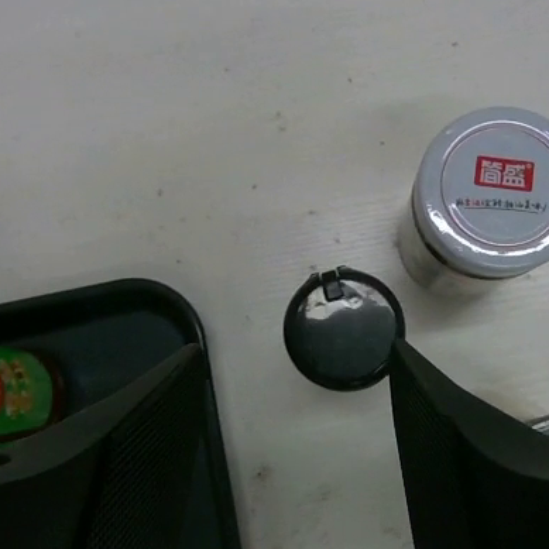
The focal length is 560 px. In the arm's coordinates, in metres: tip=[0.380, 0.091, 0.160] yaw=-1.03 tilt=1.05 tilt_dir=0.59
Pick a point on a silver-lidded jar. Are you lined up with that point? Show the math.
Silver-lidded jar: pixel (501, 192)
Spot straight below the gripper: (310, 359)
Gap right in the picture ≈ 0.069 m
Gap up in the picture ≈ 0.059 m
Picture right, in the arm's axes = (cos(yaw), sin(yaw)) = (cos(-1.03), sin(-1.03)) = (0.515, -0.857)
Picture up, in the arm's axes = (-sin(yaw), cos(yaw)) = (0.857, 0.515)
Move = gap right · picture right + gap up · picture up = 0.069 · (0.515, -0.857) + 0.059 · (0.857, 0.515) = (0.086, -0.029) m
Goal = tip + move = (0.380, 0.091) + (0.086, -0.029) = (0.466, 0.062) m
Length of the move = √(0.086² + (-0.029)²) = 0.091 m
Lined up (within 0.02 m)? 0.091 ≥ 0.02, so no
